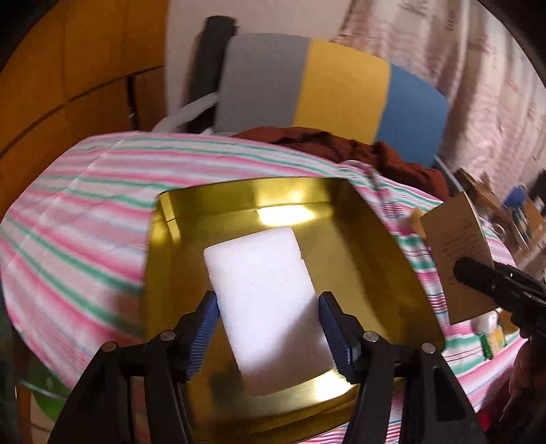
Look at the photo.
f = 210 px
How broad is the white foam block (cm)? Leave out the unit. 5.4
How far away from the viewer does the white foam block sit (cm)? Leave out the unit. 11.0
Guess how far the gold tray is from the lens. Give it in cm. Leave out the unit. 28.8
